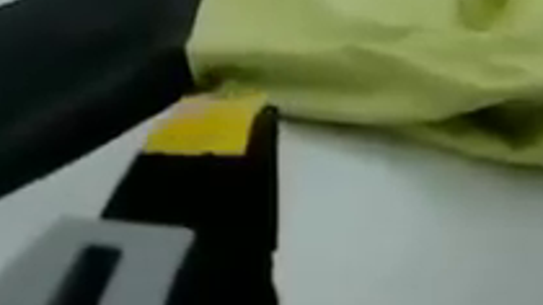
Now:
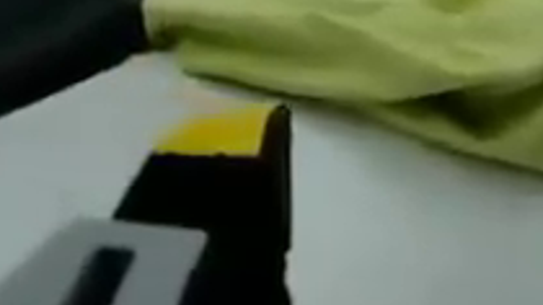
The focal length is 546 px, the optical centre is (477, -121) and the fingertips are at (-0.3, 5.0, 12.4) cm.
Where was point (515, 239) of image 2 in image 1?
out of view
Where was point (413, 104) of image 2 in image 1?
[454, 122]
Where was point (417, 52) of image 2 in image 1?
[453, 73]
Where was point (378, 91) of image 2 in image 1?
[419, 113]
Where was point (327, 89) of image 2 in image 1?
[367, 115]
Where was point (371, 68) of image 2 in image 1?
[409, 91]
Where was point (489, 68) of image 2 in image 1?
[524, 81]
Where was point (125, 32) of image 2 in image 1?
[169, 77]
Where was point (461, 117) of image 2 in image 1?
[500, 130]
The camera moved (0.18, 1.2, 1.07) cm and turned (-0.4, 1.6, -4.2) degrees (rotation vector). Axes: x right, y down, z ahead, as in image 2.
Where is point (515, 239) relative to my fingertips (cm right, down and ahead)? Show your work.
Same point in image 1: out of view, so can't triangulate
Depth by eye ≈ 20.4 cm
Right of the camera ≈ 1.7 cm
Down from the camera ≈ 16.1 cm
From the fingertips = (right, down, depth) - fingertips = (1.7, 16.1, 20.4) - (-0.3, 5.0, 12.4) = (2.0, 11.1, 8.0) cm
Between the fingers? no
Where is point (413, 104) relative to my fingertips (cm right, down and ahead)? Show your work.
Same point in image 1: (454, 122)
Lens distortion: too large to triangulate
Depth by eye ≈ 25.1 cm
Right of the camera ≈ -3.1 cm
Down from the camera ≈ 11.1 cm
From the fingertips = (right, down, depth) - fingertips = (-3.1, 11.1, 25.1) - (-0.3, 5.0, 12.4) = (-2.8, 6.1, 12.7) cm
Between the fingers? no
